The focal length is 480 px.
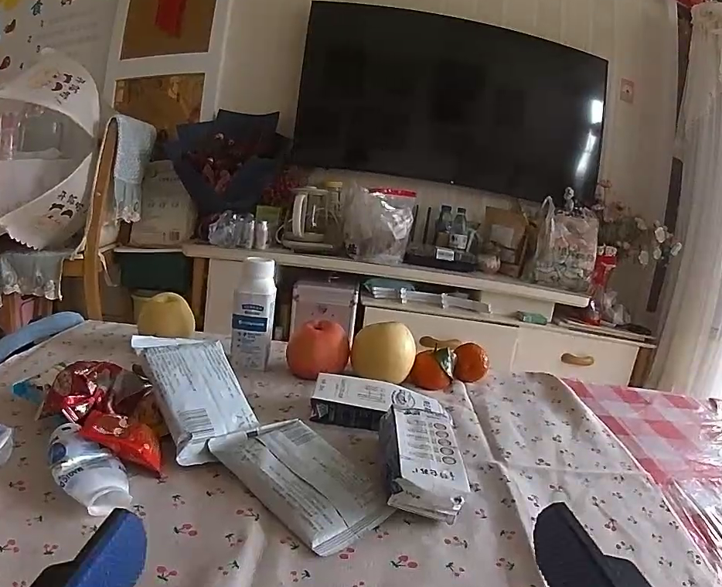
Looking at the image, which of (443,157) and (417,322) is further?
(443,157)

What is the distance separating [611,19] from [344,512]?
228.0 centimetres

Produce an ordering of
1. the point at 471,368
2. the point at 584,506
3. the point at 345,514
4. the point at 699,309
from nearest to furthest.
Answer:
the point at 345,514 < the point at 584,506 < the point at 471,368 < the point at 699,309

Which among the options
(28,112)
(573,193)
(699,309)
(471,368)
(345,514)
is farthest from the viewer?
(573,193)

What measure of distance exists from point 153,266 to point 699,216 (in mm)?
2098

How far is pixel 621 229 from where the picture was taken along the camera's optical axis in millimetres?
1774

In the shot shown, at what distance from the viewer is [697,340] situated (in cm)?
150.4

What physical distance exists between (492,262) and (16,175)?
5.601 feet

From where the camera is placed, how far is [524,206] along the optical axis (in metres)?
1.833

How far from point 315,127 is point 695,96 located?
62.00 inches

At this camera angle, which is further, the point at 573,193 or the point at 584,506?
the point at 573,193

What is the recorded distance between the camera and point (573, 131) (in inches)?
68.79

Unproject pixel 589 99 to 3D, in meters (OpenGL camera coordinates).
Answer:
(0.940, 0.847, -1.715)

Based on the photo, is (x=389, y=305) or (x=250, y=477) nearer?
(x=250, y=477)

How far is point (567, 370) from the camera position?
1668mm

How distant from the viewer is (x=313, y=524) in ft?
0.967

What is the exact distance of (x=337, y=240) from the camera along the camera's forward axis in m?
1.675

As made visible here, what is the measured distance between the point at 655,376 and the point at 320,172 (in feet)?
5.120

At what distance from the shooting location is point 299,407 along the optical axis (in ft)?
1.610

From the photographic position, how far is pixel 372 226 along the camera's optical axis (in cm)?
157.8

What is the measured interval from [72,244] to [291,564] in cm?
159.3

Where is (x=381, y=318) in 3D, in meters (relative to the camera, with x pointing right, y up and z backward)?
(0.070, -0.084, -1.624)

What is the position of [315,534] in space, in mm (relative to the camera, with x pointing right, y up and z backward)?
(-30, -160, -287)
